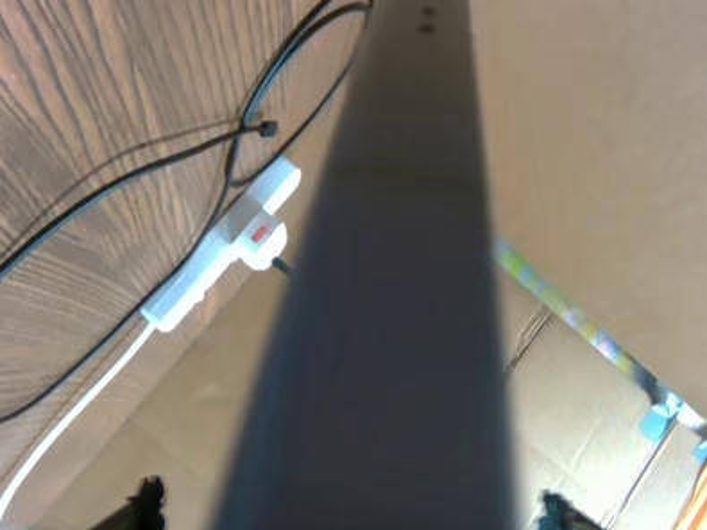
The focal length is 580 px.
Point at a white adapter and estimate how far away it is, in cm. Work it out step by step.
Pixel: (244, 239)
Edge pixels: (165, 330), (298, 182)
Size in pixels = √((298 - 165)² + (330 - 182)²) = 199 px
Real size ≈ 20.1 cm
Depth = focal length · real size / size in pixels = 580 · 20.1 / 199 = 58.6 cm
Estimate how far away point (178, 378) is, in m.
0.942
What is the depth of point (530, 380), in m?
1.043
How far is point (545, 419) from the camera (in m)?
1.037
